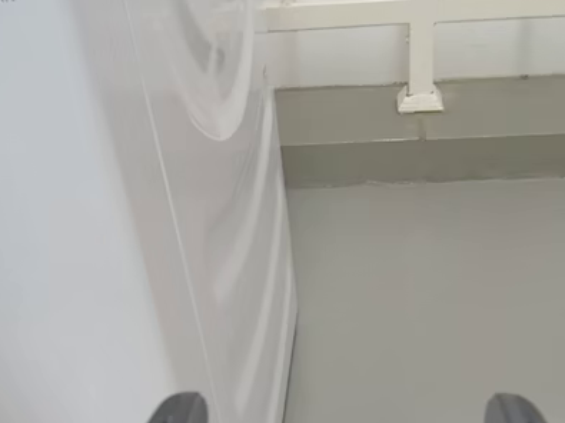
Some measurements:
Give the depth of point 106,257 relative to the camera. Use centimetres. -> 31.0 cm
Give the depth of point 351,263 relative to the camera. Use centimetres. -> 95.9 cm
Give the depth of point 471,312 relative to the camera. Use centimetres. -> 83.4 cm
